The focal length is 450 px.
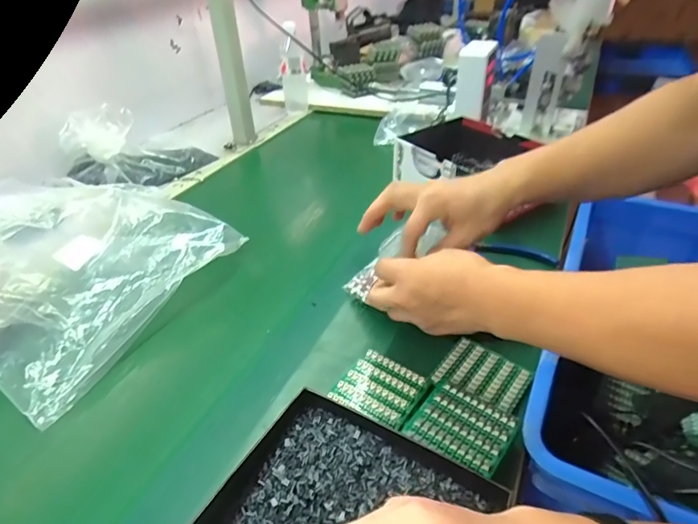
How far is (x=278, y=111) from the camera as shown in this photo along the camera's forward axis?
1.33 metres

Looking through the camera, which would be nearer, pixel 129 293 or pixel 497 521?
pixel 497 521

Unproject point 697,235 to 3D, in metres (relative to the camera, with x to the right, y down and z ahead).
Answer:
(0.610, -0.047, 0.786)

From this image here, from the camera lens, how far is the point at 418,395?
0.47 meters

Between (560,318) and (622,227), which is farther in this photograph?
(622,227)

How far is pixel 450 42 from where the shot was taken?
6.095ft

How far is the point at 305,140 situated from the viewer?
51.31 inches

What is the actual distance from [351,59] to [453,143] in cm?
63.1

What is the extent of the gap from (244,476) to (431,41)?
53.47 inches

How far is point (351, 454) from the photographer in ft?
1.17

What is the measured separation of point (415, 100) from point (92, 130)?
0.74 metres

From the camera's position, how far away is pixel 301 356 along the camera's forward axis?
1.725ft

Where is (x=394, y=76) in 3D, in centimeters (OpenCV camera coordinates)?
(13.3, -54.4, 131.9)

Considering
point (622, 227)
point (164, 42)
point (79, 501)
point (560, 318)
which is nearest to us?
point (560, 318)

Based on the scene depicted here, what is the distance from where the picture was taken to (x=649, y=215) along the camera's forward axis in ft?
2.63

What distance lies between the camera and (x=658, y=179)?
491 mm

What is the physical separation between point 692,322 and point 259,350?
0.43 metres

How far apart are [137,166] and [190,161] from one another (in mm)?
106

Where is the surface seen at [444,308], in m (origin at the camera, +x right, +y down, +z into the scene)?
(0.087, 0.042, 0.411)

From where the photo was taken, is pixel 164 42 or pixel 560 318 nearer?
pixel 560 318

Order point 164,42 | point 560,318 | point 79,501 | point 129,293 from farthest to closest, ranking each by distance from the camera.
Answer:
1. point 164,42
2. point 129,293
3. point 79,501
4. point 560,318

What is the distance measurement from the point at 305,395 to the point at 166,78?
112.0 centimetres

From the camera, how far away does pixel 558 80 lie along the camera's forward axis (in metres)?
1.02
